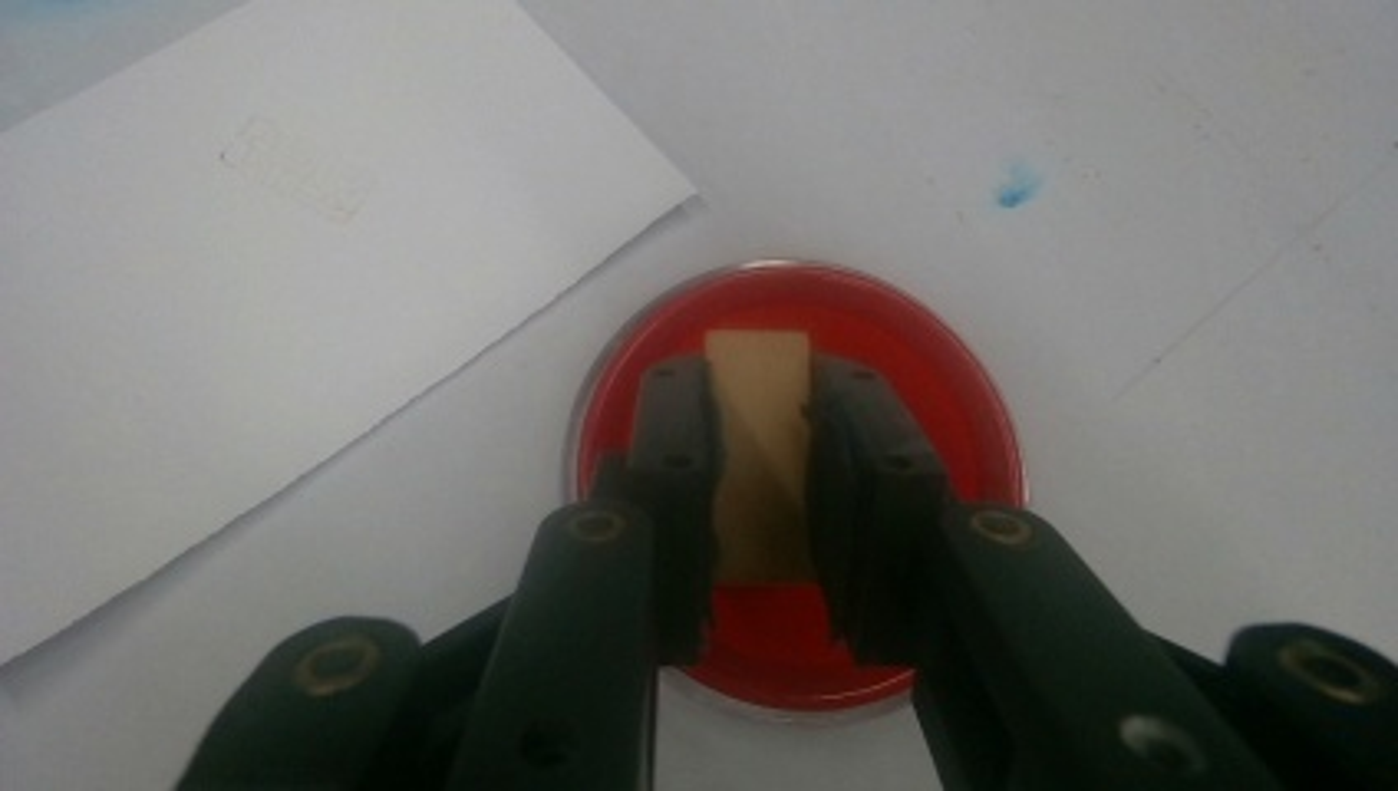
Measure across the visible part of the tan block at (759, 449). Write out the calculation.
Actual size: about 3.4 cm
Edge pixels: (758, 330), (761, 584)
Apparent size = sqrt((761 - 758)^2 + (584 - 330)^2) = 254 px
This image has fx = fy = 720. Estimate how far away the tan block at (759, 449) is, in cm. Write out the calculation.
Depth = focal length * actual size / apparent size = 720 * 3.4 / 254 = 9.6 cm
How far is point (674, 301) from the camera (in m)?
0.126
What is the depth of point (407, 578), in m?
0.124
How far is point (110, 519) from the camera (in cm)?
12.3
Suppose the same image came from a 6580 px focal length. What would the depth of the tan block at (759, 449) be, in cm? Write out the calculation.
Depth = focal length * actual size / apparent size = 6580 * 3.4 / 254 = 88.1 cm
